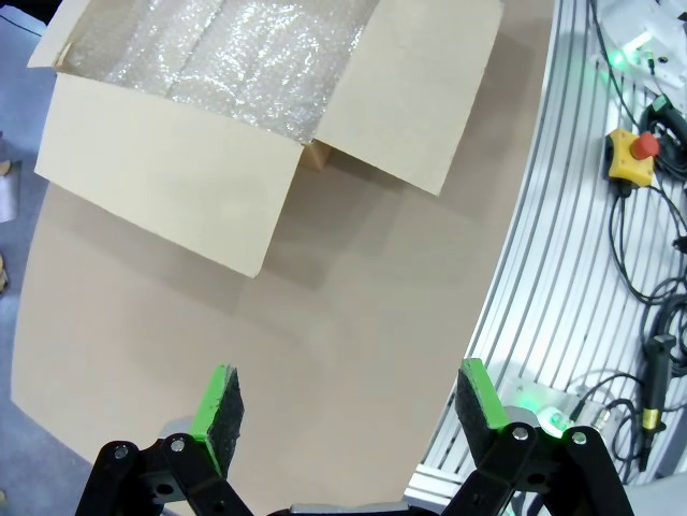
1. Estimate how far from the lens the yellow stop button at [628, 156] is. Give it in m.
~0.484m
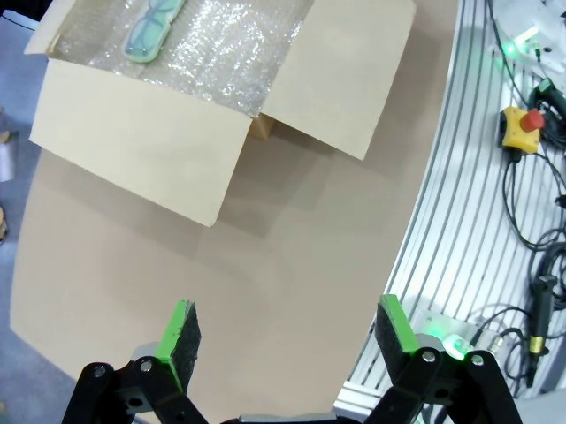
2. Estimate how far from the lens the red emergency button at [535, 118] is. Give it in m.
~0.438m
